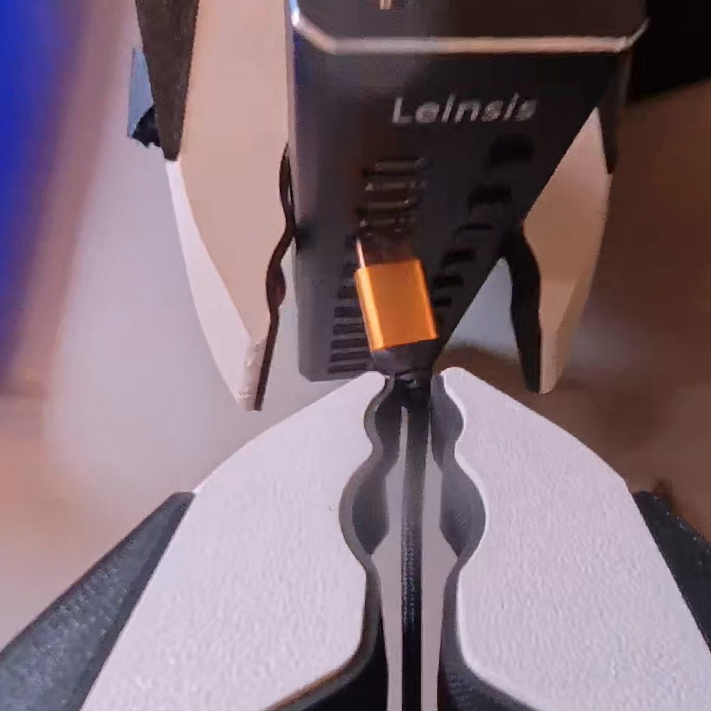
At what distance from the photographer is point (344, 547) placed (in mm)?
84

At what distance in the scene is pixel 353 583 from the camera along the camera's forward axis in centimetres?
7.9

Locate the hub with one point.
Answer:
(439, 173)

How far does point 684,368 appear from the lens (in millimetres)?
261

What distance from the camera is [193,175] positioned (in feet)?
0.50

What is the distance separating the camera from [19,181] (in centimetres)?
30.6

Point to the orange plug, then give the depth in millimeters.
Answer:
(396, 306), 135 millimeters

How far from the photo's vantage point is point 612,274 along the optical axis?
0.27 m

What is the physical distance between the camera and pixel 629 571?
0.08 meters

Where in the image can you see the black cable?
[411, 602]

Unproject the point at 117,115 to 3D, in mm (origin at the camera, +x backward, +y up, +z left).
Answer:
(-311, 96, 96)

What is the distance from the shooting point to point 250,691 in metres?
0.07

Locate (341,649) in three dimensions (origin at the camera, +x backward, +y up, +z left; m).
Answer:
(-0.070, -0.031, 0.001)
